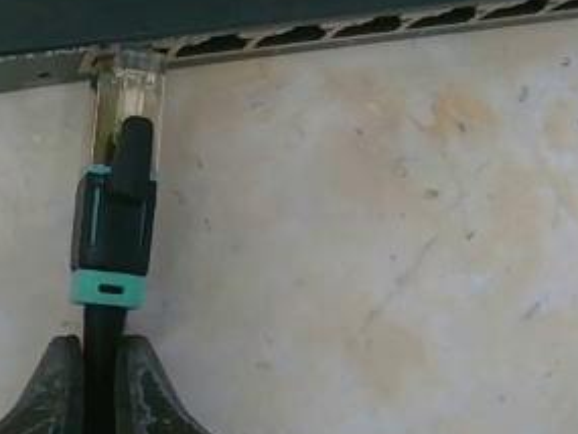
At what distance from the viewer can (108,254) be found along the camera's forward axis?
0.134m

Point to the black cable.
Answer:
(102, 323)

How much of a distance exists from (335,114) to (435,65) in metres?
0.023

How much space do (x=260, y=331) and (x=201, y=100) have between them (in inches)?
1.73

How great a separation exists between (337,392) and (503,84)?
0.228ft

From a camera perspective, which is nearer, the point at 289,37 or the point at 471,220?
the point at 289,37

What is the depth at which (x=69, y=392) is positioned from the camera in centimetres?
11.0

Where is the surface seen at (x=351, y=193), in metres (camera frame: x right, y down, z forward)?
(0.011, -0.004, 0.171)

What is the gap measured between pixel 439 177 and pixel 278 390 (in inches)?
2.04

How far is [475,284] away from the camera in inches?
6.99

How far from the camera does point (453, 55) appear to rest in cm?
18.1

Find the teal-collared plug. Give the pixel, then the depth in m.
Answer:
(114, 201), 0.135 m

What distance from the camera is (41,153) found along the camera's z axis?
15.2cm

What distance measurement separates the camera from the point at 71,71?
5.71 inches

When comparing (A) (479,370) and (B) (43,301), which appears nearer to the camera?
(B) (43,301)

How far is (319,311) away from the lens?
16.7 cm

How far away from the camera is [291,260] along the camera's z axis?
6.53 inches

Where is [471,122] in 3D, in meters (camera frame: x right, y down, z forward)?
(0.034, -0.018, 0.180)
